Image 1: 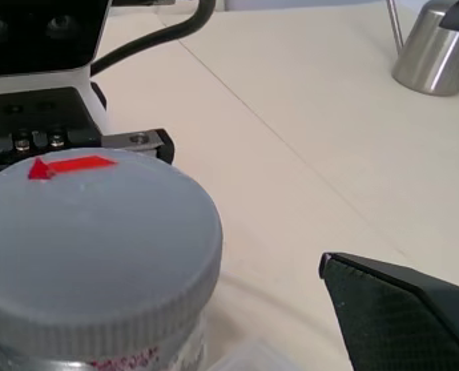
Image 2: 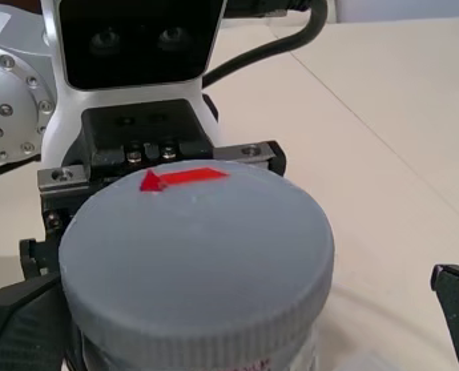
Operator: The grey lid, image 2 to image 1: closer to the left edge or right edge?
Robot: left edge
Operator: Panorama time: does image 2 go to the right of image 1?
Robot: no
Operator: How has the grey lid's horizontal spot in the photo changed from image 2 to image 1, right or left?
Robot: left
